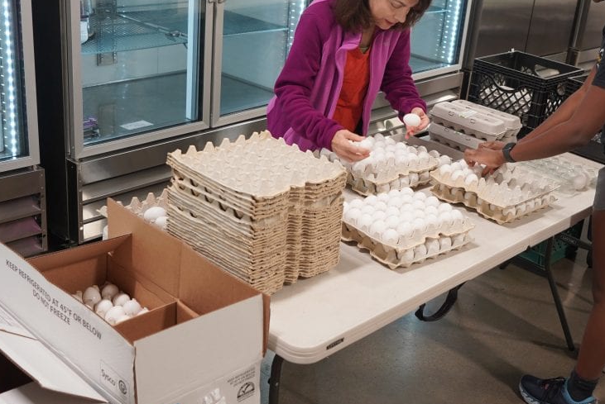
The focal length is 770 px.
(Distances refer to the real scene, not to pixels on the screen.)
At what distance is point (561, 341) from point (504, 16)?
2.43m

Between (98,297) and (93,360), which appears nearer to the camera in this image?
(93,360)

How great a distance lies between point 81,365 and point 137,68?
9.25ft

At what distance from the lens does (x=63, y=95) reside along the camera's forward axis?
3.17 meters

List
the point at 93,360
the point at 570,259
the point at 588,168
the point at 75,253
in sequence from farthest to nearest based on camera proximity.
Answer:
1. the point at 570,259
2. the point at 588,168
3. the point at 75,253
4. the point at 93,360

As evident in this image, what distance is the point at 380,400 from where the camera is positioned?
9.75ft

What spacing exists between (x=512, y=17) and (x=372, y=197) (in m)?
3.27

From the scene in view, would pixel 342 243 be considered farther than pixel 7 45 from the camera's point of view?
No

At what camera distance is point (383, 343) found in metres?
3.34

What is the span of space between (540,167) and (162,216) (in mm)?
1489

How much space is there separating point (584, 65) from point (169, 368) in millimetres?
5531

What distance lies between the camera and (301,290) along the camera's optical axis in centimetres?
192

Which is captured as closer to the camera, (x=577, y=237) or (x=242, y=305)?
(x=242, y=305)

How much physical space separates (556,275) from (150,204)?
8.28 feet

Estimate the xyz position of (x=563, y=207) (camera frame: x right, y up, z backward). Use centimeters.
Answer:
(88, -2, -258)

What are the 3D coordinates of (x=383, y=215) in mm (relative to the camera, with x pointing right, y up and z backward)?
(227, -37, -2157)

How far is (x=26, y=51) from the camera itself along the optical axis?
2.98 metres

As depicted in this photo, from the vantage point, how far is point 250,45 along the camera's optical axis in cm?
441

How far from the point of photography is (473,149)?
275 centimetres

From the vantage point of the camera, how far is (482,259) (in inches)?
85.4

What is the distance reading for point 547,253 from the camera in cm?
322

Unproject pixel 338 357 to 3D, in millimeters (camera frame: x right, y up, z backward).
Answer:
(148, -645, -3214)

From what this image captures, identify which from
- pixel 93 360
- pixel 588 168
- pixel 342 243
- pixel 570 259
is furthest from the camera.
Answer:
pixel 570 259
